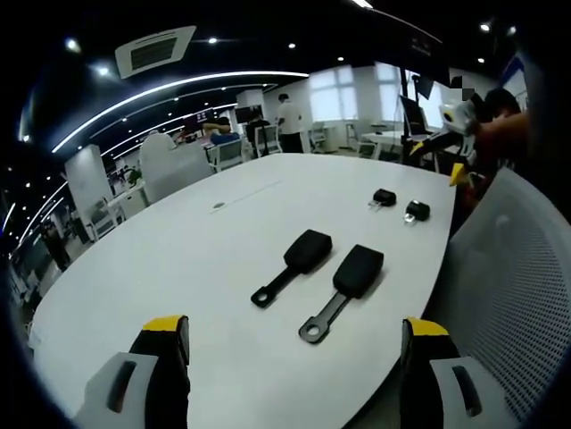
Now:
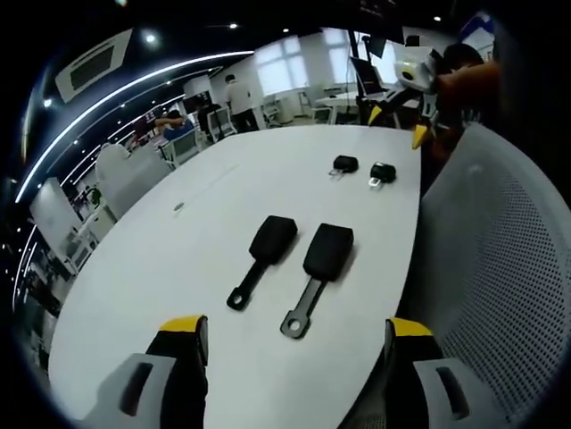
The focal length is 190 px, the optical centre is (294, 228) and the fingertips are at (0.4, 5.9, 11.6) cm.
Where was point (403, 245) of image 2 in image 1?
[427, 276]
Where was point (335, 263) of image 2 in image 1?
[362, 282]
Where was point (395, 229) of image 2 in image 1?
[422, 262]
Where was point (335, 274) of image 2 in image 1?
[361, 292]
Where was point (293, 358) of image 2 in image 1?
[308, 361]
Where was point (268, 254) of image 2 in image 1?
[300, 263]
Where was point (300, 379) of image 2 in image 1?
[308, 382]
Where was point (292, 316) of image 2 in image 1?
[312, 322]
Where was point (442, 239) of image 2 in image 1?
[464, 282]
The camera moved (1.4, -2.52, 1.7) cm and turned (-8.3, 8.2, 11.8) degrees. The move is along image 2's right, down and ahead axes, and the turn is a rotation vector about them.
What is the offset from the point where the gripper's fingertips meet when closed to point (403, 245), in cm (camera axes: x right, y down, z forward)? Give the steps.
In image 1: (427, 276)
Lens distortion: too large to triangulate
Estimated depth ~ 23.7 cm
Right of the camera ~ 15.4 cm
Down from the camera ~ 2.4 cm
From the fingertips = (right, down, depth) - fingertips = (15.4, 2.4, 23.7) - (0.4, 5.9, 11.6) = (15.0, -3.5, 12.1) cm
Would the fingertips close on that exact spot? no
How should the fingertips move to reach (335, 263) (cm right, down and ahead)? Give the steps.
In image 1: (362, 282)
Lens distortion: too large to triangulate
Estimated depth ~ 21.9 cm
Right of the camera ~ 4.8 cm
Down from the camera ~ 4.2 cm
From the fingertips = (right, down, depth) - fingertips = (4.8, 4.2, 21.9) - (0.4, 5.9, 11.6) = (4.4, -1.7, 10.3) cm
Would the fingertips close on that exact spot? no
